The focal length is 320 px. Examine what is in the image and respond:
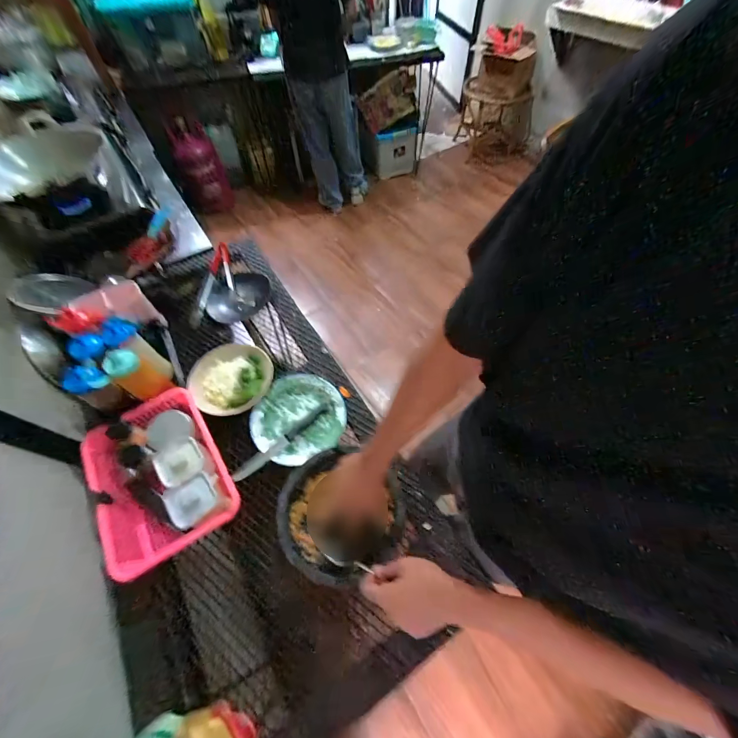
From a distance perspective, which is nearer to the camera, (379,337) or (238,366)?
(238,366)

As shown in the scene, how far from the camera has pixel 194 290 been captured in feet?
3.172

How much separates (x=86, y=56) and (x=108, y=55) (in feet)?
0.319

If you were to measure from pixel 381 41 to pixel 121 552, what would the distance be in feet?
9.580

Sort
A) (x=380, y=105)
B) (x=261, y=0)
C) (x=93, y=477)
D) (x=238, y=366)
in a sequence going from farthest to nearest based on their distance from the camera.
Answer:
(x=380, y=105)
(x=261, y=0)
(x=238, y=366)
(x=93, y=477)

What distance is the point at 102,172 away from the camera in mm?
1021

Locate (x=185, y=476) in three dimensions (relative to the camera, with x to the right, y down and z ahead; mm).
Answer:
(-351, 206, 604)

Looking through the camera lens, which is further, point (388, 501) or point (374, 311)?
point (374, 311)

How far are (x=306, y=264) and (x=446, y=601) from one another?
2.007 metres

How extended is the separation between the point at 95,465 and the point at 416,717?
1.242 metres

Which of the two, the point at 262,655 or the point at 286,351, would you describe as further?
the point at 286,351

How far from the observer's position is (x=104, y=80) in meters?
1.611

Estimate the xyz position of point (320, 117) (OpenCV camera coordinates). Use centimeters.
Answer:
(-34.4, -177.3, 222.4)

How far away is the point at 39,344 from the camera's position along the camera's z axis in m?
0.789

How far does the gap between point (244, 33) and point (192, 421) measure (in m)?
2.167

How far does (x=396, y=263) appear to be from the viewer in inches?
85.15

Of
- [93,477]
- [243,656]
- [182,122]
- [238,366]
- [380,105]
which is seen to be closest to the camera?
[243,656]

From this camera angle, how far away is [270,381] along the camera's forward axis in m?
0.765

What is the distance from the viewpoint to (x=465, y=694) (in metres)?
1.070

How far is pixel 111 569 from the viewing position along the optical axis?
541mm

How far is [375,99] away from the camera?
208.9 cm

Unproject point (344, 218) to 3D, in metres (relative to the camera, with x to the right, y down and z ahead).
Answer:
(-0.184, -1.131, 2.364)

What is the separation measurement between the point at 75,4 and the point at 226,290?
157.8 cm
